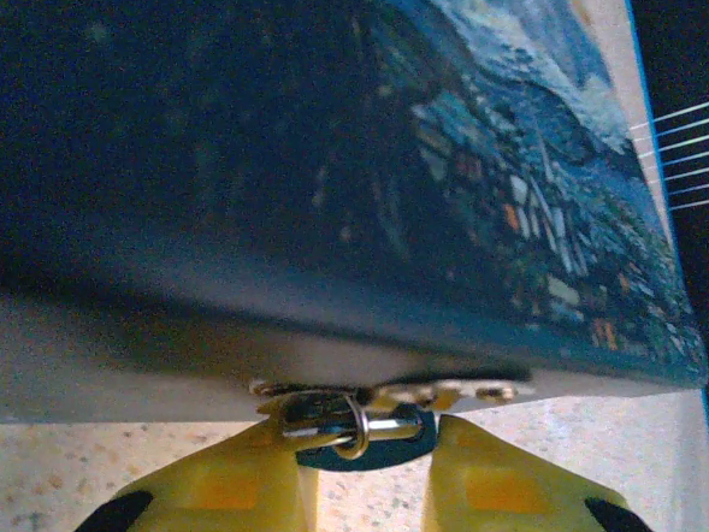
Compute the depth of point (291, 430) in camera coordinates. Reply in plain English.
About 7.6 centimeters.
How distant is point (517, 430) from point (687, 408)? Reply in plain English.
It comes to 36.2 centimeters.
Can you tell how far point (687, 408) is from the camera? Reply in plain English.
The camera is 46.7 centimeters from point (687, 408).
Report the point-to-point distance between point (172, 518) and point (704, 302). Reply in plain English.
Somewhere around 66.6 centimeters.
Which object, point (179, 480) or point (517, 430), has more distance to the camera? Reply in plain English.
The farther one is point (517, 430).
